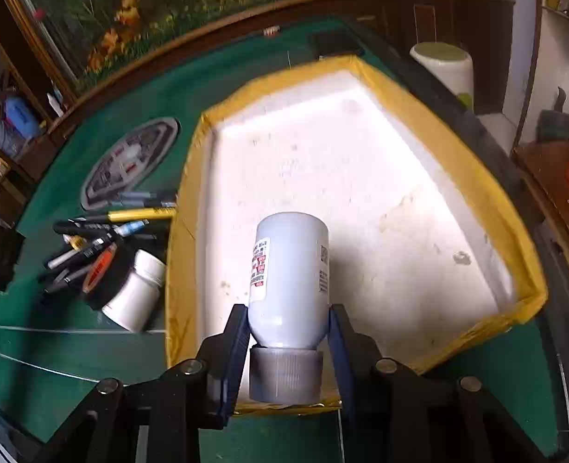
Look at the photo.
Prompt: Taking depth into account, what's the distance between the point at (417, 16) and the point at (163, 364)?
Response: approximately 151.3 centimeters

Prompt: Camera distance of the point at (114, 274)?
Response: approximately 17.7 centimeters

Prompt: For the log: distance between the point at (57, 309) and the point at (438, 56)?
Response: approximately 130.2 centimeters

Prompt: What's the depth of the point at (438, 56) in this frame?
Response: approximately 84.0 centimeters

